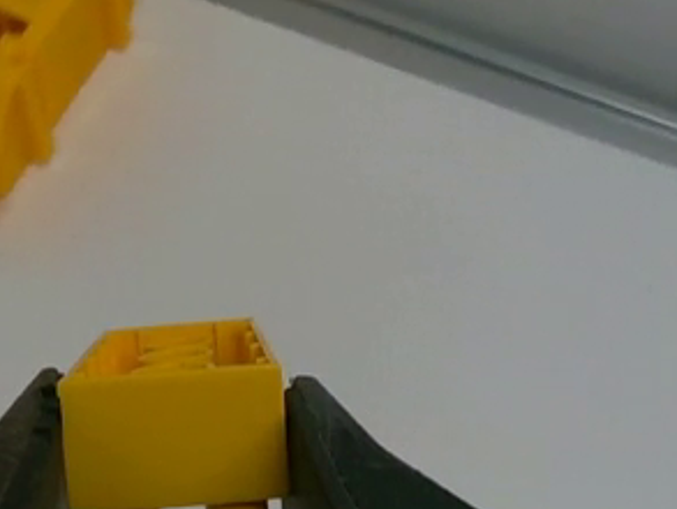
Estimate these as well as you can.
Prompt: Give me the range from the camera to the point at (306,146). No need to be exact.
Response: 0.48 meters

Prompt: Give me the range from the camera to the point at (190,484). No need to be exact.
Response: 0.13 meters

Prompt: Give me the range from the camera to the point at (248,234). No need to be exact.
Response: 0.45 meters

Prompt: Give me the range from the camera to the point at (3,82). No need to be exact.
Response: 0.39 meters

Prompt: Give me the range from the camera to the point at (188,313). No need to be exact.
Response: 0.42 meters

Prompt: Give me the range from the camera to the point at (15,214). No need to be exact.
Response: 0.44 meters

